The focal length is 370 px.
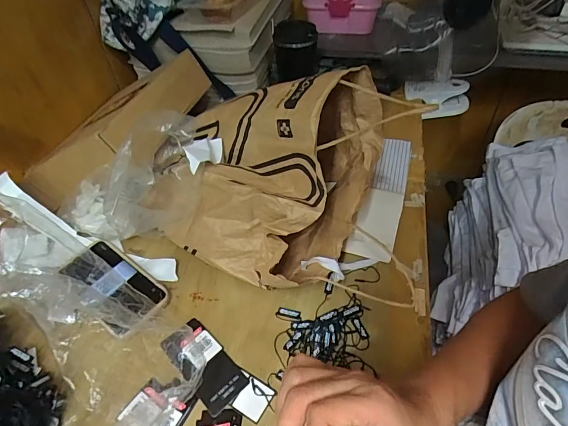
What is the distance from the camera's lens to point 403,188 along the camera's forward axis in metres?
0.584

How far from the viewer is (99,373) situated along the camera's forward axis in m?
0.377

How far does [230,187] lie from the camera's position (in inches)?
17.18

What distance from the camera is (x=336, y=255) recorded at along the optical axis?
44.9 cm

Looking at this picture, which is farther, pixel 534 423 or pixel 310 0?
pixel 310 0

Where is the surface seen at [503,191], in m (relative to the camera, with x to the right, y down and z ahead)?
(0.462, -0.045, 0.779)

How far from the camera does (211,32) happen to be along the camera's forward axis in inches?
27.08

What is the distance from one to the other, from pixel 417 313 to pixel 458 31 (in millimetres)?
508

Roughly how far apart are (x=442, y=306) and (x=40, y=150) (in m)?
0.818

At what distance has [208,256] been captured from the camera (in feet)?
1.565

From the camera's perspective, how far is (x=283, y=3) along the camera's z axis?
0.873 m

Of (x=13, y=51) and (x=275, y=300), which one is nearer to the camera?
(x=275, y=300)

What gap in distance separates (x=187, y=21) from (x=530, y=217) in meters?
0.749

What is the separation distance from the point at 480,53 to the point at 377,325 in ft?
2.144

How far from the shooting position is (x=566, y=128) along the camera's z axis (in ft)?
2.917

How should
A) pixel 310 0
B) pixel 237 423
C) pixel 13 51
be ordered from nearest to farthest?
pixel 237 423
pixel 13 51
pixel 310 0

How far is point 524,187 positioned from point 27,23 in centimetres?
93.1

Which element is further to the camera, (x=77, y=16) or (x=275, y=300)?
(x=77, y=16)

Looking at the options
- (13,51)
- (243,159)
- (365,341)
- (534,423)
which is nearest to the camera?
(534,423)

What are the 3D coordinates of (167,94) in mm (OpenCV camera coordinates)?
(-193, -196, 613)

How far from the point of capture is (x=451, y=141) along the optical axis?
3.688 feet

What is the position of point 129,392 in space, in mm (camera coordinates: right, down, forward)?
(-151, 176, 363)

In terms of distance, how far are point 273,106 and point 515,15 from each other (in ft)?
2.317
